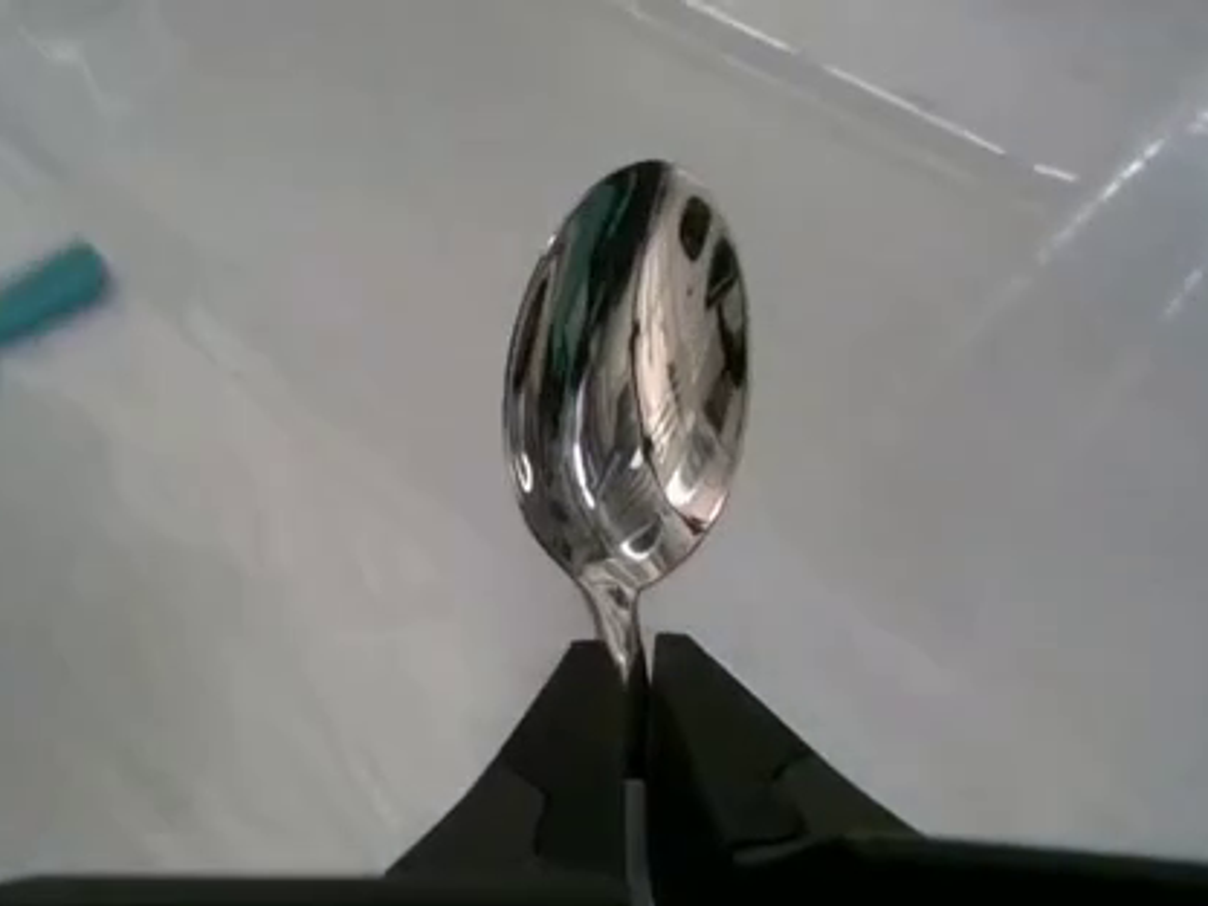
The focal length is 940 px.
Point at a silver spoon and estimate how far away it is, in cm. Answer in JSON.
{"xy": [627, 357], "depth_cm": 10.8}
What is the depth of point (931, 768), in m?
0.159
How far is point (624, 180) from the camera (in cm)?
11.3
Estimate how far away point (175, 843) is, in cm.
16.5
